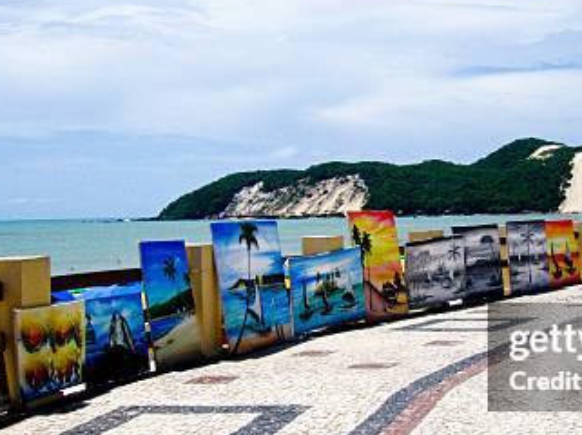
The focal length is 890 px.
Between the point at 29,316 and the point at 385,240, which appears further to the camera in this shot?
the point at 385,240

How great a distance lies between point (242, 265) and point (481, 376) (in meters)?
4.33

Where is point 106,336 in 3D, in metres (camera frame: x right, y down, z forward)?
(-2.16, 1.40, 10.80)

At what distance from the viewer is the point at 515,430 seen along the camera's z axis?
7589mm

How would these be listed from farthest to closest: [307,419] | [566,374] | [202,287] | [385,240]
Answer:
[385,240] > [202,287] > [566,374] > [307,419]

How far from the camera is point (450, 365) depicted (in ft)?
35.8

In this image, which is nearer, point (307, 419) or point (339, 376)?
point (307, 419)

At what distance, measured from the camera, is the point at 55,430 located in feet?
28.0

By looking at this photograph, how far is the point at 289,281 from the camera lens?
14.4 metres

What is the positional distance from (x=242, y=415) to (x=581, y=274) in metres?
15.4

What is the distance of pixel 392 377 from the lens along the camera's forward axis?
33.8ft

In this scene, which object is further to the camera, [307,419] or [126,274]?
[126,274]

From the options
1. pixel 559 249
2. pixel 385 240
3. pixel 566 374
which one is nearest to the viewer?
pixel 566 374

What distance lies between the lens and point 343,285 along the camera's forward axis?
15.5 meters

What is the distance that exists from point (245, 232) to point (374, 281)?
12.6ft

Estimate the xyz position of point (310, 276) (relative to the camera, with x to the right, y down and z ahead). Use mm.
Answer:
(339, 978, 14839)

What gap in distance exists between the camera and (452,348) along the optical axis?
1229cm

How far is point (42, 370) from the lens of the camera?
953 centimetres

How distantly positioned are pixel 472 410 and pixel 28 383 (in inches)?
175

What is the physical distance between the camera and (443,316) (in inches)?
659

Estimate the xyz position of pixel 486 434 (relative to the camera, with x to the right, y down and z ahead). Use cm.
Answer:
(168, 186, 752)

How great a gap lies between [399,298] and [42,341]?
8.62 metres

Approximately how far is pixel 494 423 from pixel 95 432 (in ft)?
11.9
